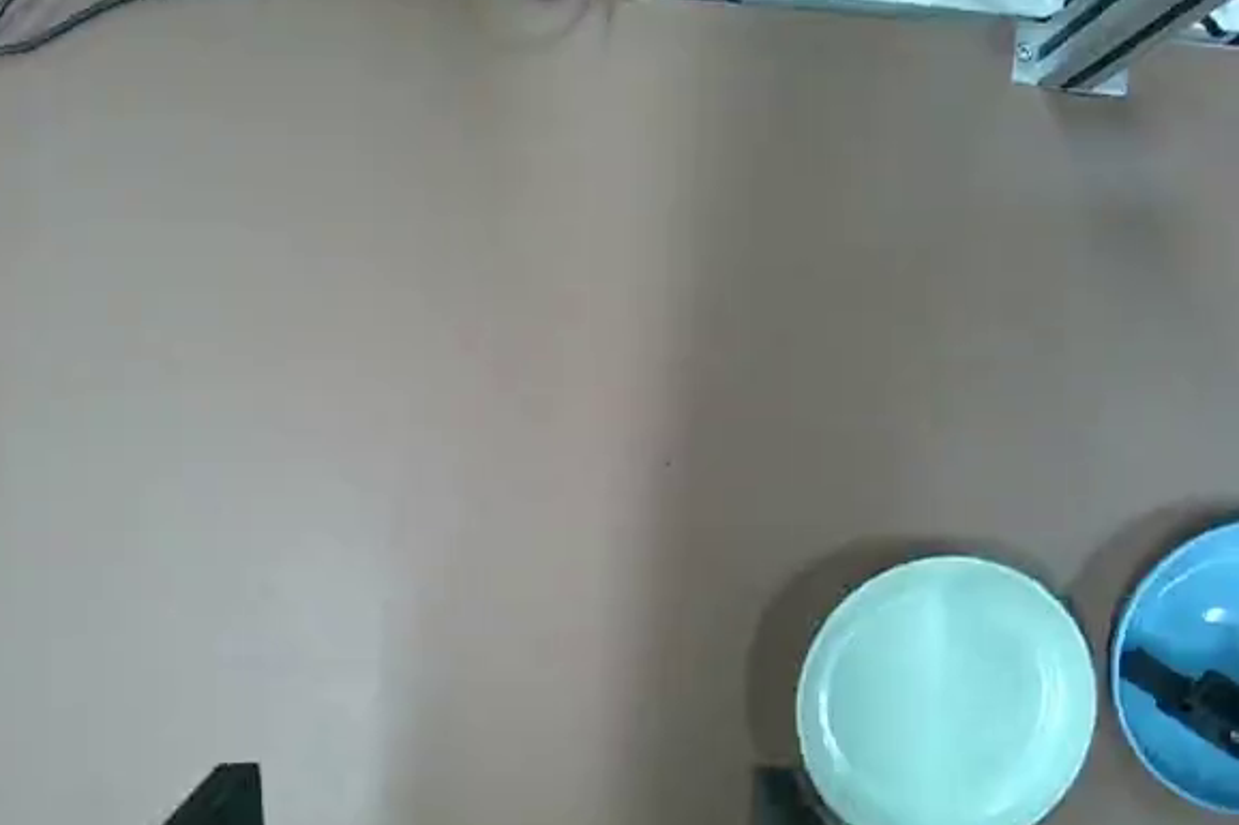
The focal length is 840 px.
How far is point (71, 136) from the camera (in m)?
0.53
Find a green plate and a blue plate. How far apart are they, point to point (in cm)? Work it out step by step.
Green plate: pixel (946, 703), depth ≈ 55.4 cm
Blue plate: pixel (1201, 605), depth ≈ 56.0 cm
Gap in the image plane ≈ 18.9 cm
Depth gap = 56.0 - 55.4 = 0.6 cm
Distance = √(gap in the image plane² + depth gap²) = √(18.9² + 0.6²) = 18.9 cm
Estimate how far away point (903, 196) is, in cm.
54.0
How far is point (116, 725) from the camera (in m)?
0.56
